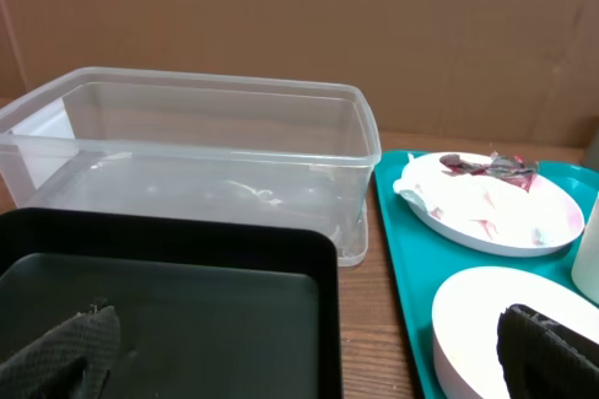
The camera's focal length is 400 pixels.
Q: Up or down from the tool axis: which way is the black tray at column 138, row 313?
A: It's down in the gripper's frame.
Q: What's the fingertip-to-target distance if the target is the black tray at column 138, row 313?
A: I'd put it at 0.239m.
